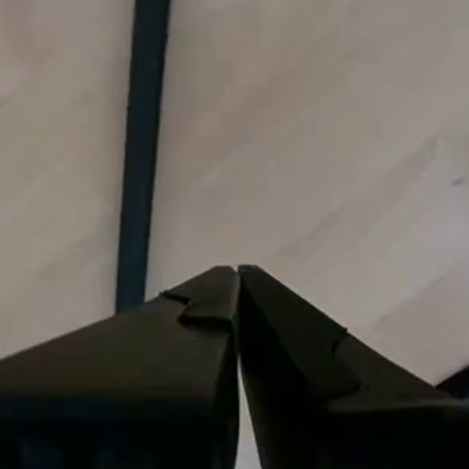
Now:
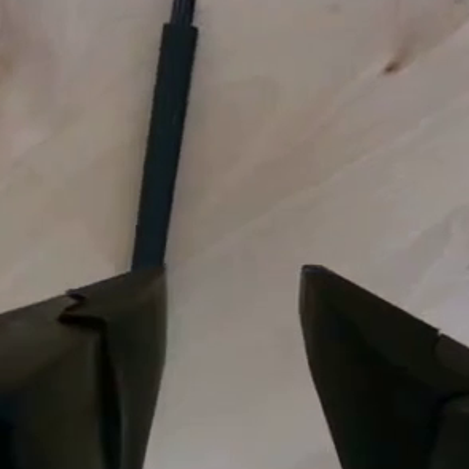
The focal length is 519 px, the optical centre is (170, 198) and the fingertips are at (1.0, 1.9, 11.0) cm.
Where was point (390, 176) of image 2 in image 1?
[376, 97]
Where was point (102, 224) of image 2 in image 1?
[92, 160]
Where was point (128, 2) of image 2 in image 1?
out of view
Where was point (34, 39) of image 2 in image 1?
out of view
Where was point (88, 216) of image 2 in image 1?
[78, 153]
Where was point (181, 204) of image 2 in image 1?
[168, 140]
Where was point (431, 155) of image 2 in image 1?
[417, 75]
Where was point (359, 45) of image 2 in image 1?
out of view
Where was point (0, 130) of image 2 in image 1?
out of view
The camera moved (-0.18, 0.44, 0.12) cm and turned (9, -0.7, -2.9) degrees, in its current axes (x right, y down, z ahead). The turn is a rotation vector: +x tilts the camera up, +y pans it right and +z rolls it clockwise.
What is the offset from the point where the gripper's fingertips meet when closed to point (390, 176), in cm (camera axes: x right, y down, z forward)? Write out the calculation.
In image 1: (376, 97)
Lens distortion: small
Without the rotation = (376, 97) rotated by (-9, 0.7, 2.9) degrees = (383, 190)
Disparity in y = 190 − 176 = 14 px
Pixels from centre = 190 − 198 = -8 px
Depth = (focal length × move down − pixels from centre × move ahead) ÷ disparity = (519 × 0.44 − (-8) × 0.12) ÷ 14 = (228.36 − (-0.96)) ÷ 14 = 229.32 ÷ 14 = 16.4 cm
Right of the camera = (x − centre x) × depth ÷ focal length = (390 − 170) × 16.4 ÷ 519 = 7.0 cm
Down from the camera = (y − centre y) × depth ÷ focal length = (176 − 198) × 16.4 ÷ 519 = -0.7 cm
From the fingertips = (right, down, depth) − fingertips = (7.0, -0.7, 16.4) − (1.0, 1.9, 11.0) = (6.0, -2.6, 5.4) cm
Would closing now pinch that exact spot? no
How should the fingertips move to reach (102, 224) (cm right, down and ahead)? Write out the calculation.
In image 1: (92, 160)
Lens distortion: small
Without the rotation = (92, 160) rotated by (-9, 0.7, 2.9) degrees = (98, 238)
Disparity in y = 238 − 224 = 14 px
Pixels from centre = 238 − 198 = 40 px
Depth = (focal length × move down − pixels from centre × move ahead) ÷ disparity = (519 × 0.44 − 40 × 0.12) ÷ 14 = (228.36 − 4.8) ÷ 14 = 223.56 ÷ 14 = 16.0 cm
Right of the camera = (x − centre x) × depth ÷ focal length = (102 − 170) × 16.0 ÷ 519 = -2.1 cm
Down from the camera = (y − centre y) × depth ÷ focal length = (224 − 198) × 16.0 ÷ 519 = 0.8 cm
From the fingertips = (right, down, depth) − fingertips = (-2.1, 0.8, 16.0) − (1.0, 1.9, 11.0) = (-3.1, -1.1, 5.0) cm
Would closing now pinch that exact spot? no
